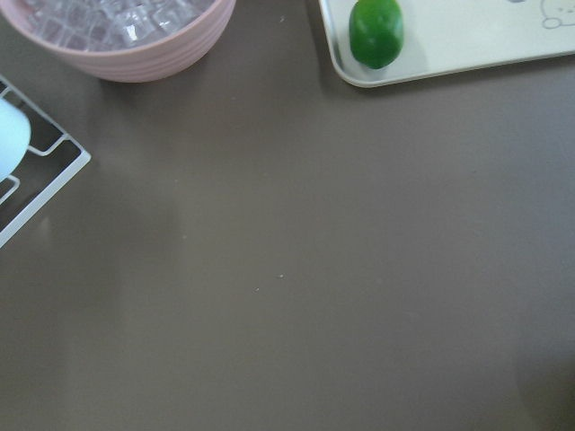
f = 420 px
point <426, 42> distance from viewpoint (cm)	40.8
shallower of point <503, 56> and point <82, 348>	point <82, 348>
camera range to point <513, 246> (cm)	36.1
